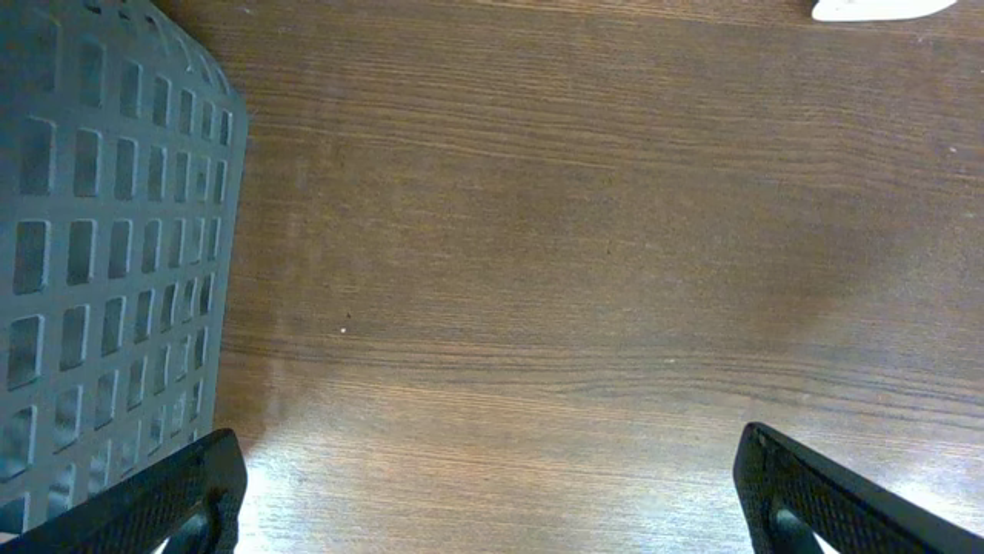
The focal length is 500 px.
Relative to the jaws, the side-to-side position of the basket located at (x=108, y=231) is one hundred seventy-five millimetres to the left.
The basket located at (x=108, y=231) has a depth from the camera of two hundred twenty-five millimetres.
